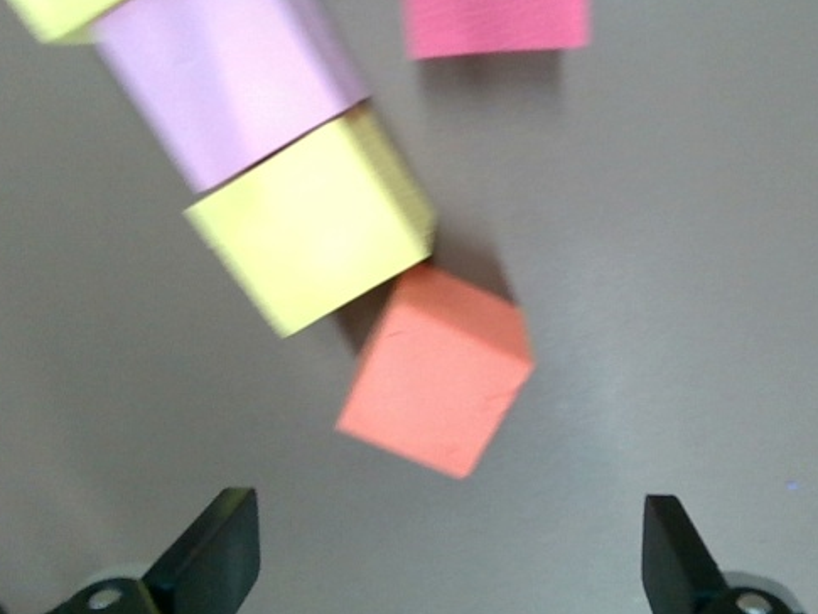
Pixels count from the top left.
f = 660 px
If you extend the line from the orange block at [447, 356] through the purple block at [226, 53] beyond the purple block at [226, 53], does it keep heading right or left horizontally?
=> left
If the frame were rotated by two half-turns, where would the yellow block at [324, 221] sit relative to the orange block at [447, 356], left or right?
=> left
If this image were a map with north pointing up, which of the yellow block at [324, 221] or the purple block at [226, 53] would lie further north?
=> the purple block
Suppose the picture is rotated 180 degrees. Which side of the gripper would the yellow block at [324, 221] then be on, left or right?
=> right
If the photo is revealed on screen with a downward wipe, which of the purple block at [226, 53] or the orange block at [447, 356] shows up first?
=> the purple block
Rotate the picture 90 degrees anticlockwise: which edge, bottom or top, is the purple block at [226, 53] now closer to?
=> bottom
